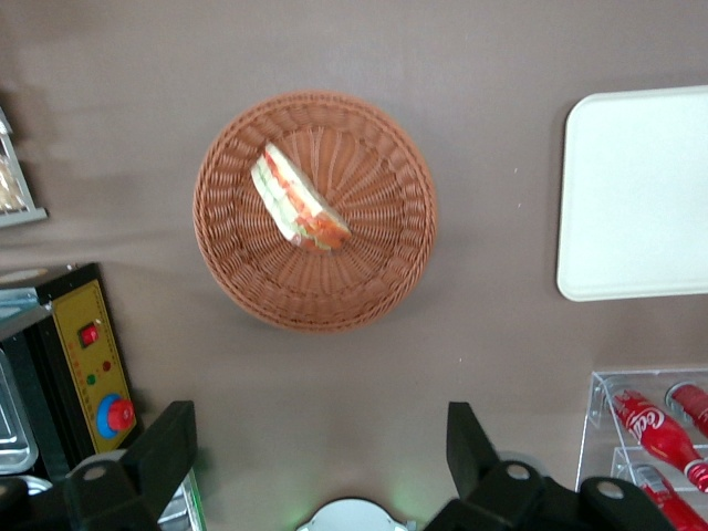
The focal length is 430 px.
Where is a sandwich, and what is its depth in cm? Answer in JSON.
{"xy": [299, 206], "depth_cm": 45.2}
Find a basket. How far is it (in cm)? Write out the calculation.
Location: (221, 253)
Edges: (193, 211), (436, 211)
Apparent size = 436 − 193 = 243 px
Physical size ≈ 29.2 cm
Distance from the camera = focal length × physical size / apparent size = 430 × 29.2 / 243 = 51.7 cm
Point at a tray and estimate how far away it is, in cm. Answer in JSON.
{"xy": [643, 199], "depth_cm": 55.5}
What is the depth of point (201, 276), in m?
0.596
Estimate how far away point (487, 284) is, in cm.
59.3
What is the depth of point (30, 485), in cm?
51.2
